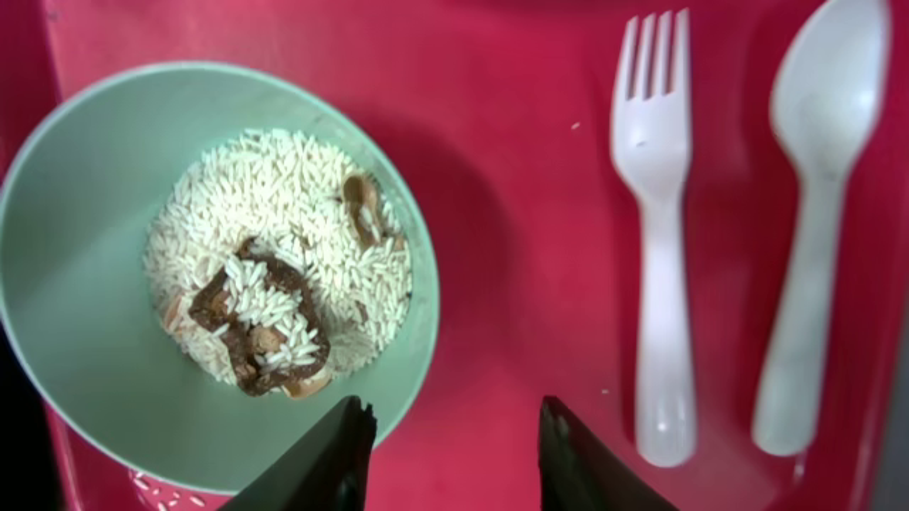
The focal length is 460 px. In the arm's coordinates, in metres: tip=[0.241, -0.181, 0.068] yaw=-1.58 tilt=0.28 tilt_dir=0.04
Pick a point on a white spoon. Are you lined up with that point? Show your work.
White spoon: at (828, 87)
Going straight down, the gripper lands at: (456, 313)
Offset right in the image ≈ 0.117 m
Offset up in the image ≈ 0.079 m
Image right, in the arm's axes = (cos(yaw), sin(yaw)) = (cos(-1.58), sin(-1.58)) = (-0.009, -1.000)
Image up, in the arm's axes = (-sin(yaw), cos(yaw)) = (1.000, -0.009)
Move = offset right × image right + offset up × image up = 0.117 × (-0.009, -1.000) + 0.079 × (1.000, -0.009) = (0.078, -0.118) m
Target = tip + move = (0.241, -0.181) + (0.078, -0.118) = (0.319, -0.299) m
Distance to move = √(0.078² + (-0.118)²) = 0.141 m
Lined up (within 0.02 m)? 0.141 ≥ 0.02, so no
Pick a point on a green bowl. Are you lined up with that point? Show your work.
Green bowl: at (102, 161)
Going straight down, the gripper lands at: (456, 313)
Offset right in the image ≈ -0.098 m
Offset up in the image ≈ 0.052 m
Image right, in the arm's axes = (cos(yaw), sin(yaw)) = (cos(-1.58), sin(-1.58)) = (-0.009, -1.000)
Image up, in the arm's axes = (-sin(yaw), cos(yaw)) = (1.000, -0.009)
Move = offset right × image right + offset up × image up = -0.098 × (-0.009, -1.000) + 0.052 × (1.000, -0.009) = (0.053, 0.098) m
Target = tip + move = (0.241, -0.181) + (0.053, 0.098) = (0.294, -0.083) m
Distance to move = √(0.053² + 0.098²) = 0.111 m
Lined up (within 0.02 m)? 0.111 ≥ 0.02, so no
